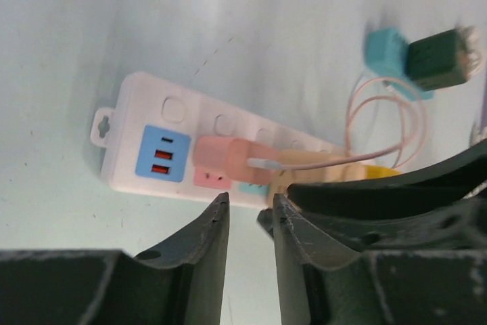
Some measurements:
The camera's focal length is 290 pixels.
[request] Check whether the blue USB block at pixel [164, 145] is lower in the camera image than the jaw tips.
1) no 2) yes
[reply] 1
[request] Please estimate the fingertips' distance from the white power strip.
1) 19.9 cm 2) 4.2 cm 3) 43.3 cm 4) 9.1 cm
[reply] 4
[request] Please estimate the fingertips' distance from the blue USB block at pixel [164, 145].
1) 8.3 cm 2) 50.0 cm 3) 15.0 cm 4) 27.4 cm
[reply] 1
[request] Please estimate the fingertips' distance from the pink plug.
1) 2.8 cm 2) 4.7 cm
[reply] 2
